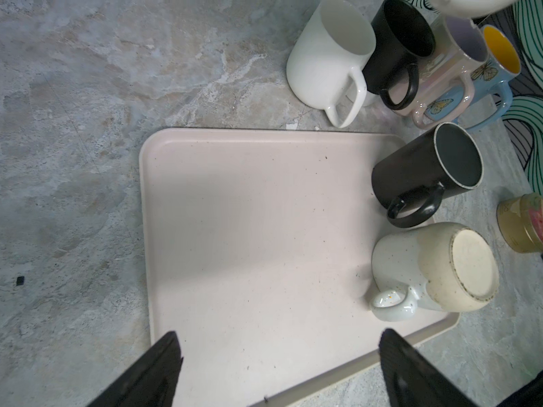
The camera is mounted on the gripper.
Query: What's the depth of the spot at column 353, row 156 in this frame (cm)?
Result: In camera coordinates, the spot at column 353, row 156 has a depth of 33.1 centimetres.
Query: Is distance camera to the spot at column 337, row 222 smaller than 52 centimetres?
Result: Yes
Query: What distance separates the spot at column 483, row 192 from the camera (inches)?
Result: The spot at column 483, row 192 has a depth from the camera of 16.5 inches.
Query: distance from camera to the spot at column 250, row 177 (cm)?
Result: The range from the camera to the spot at column 250, row 177 is 26.9 centimetres.
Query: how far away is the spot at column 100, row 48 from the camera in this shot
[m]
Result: The camera is separated from the spot at column 100, row 48 by 0.259 metres.
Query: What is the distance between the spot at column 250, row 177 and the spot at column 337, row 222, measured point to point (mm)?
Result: Taking depth into account, the spot at column 250, row 177 and the spot at column 337, row 222 are 122 millimetres apart.
